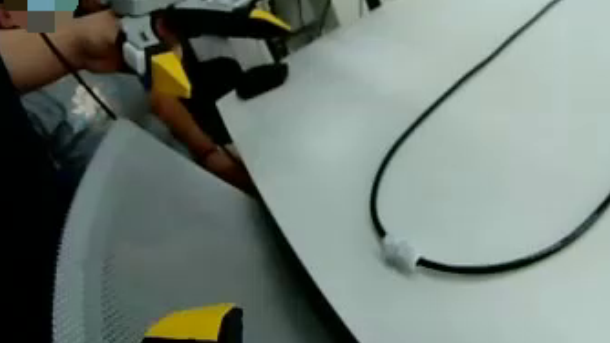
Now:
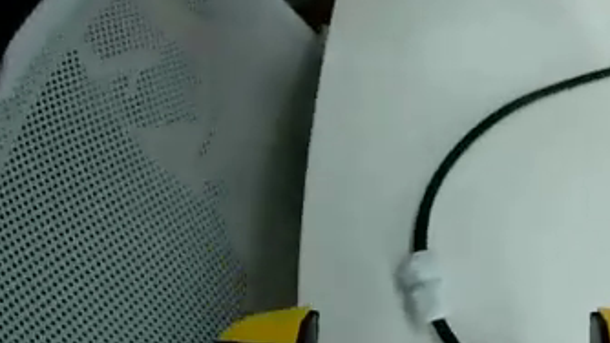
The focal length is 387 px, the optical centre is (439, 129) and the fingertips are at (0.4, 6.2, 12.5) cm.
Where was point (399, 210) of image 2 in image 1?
[359, 227]
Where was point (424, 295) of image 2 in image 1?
[403, 252]
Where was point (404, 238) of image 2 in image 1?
[372, 237]
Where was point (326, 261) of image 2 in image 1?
[335, 278]
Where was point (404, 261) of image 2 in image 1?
[381, 248]
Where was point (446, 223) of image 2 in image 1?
[390, 220]
